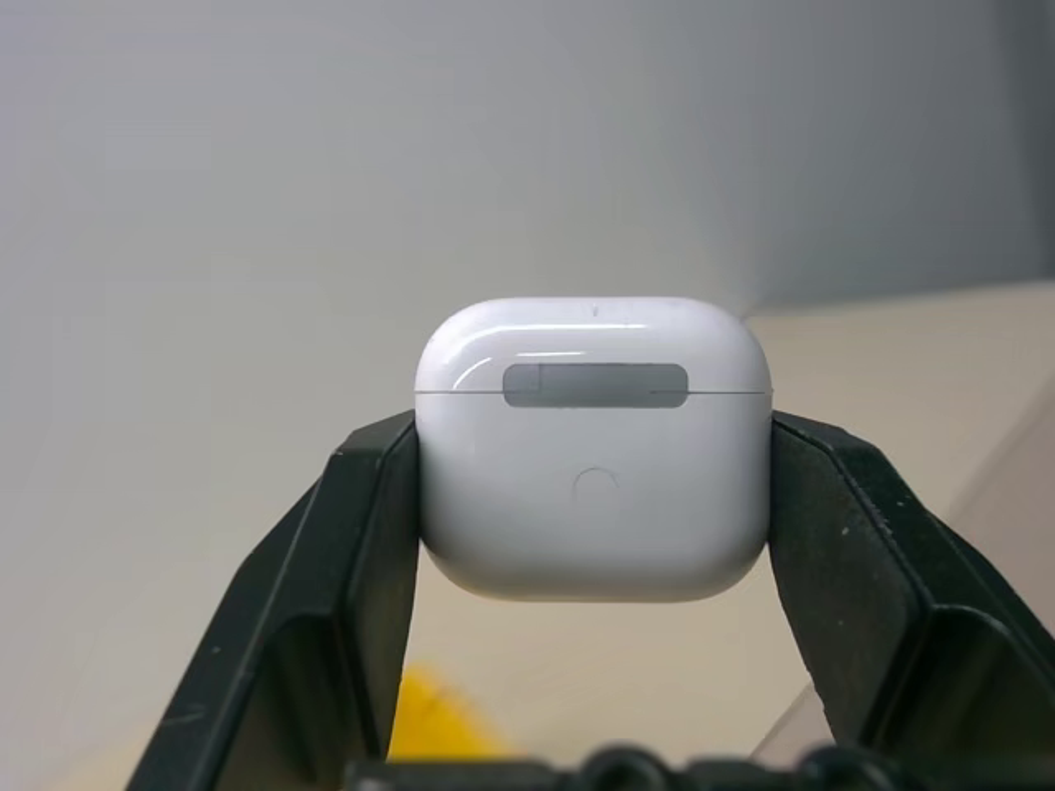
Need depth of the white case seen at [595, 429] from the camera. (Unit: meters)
The depth is 0.086m.
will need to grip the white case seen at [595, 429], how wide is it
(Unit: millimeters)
My estimate is 47mm.
